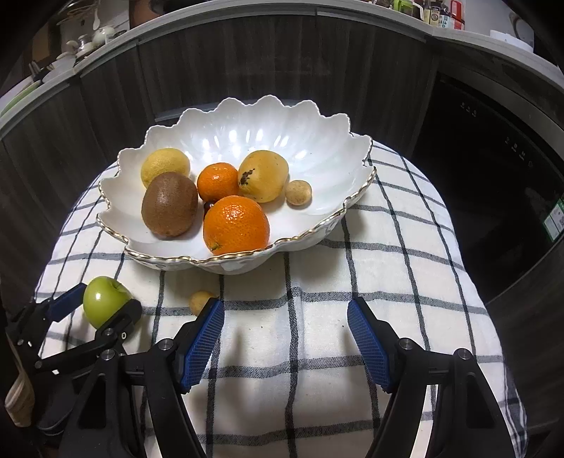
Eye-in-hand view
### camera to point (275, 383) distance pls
12.7 cm

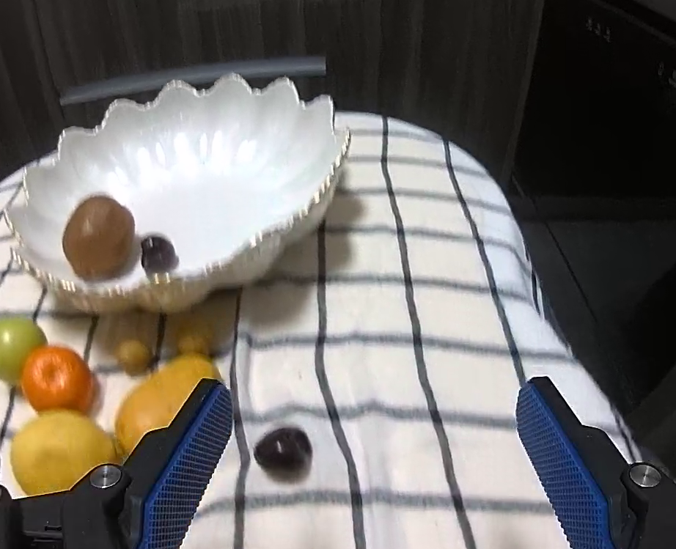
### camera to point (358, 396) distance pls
25.7 cm

